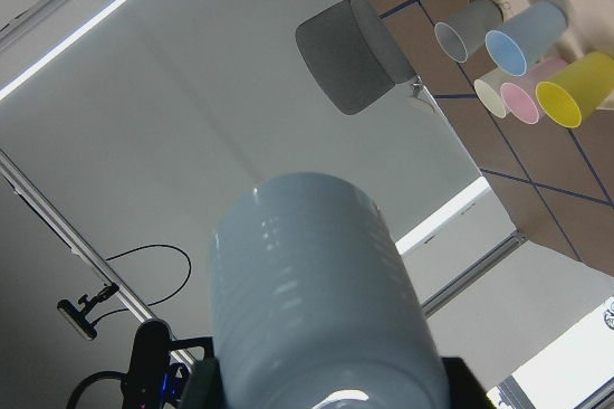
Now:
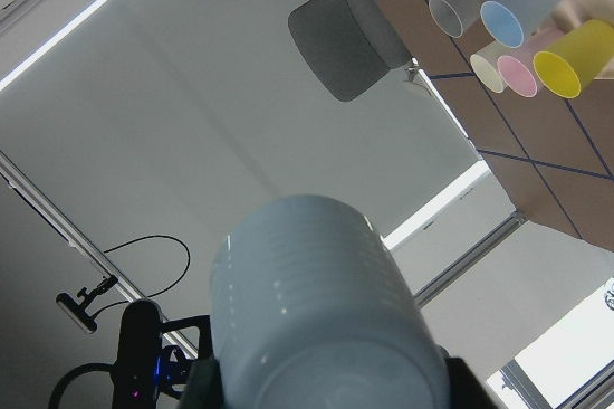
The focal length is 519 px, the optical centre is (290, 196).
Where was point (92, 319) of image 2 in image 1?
[92, 326]
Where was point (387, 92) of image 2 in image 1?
[392, 106]
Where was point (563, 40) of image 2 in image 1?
[565, 71]
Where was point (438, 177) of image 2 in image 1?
[440, 191]
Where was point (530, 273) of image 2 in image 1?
[530, 290]
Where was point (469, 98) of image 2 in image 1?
[472, 119]
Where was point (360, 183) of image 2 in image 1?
hidden
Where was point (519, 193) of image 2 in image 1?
[520, 213]
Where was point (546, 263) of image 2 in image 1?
[546, 280]
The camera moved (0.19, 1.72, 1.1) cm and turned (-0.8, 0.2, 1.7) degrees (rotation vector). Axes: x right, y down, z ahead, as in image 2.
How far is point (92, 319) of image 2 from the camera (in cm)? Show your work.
Same point in image 1: (92, 326)
Lens distortion: small
With the camera's turn undone = (92, 326) rotated by (0.8, -0.2, -1.7) degrees = (94, 324)
Disparity in y = 324 − 319 = 5 px, too small to triangulate
Depth by eye ≈ 138.2 cm
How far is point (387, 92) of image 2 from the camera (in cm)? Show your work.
Same point in image 1: (392, 106)
Lens distortion: small
With the camera's turn undone = (392, 106) rotated by (0.8, -0.2, -1.7) degrees = (388, 96)
Disparity in y = 96 − 92 = 4 px, too small to triangulate
Depth by eye ≈ 251.0 cm
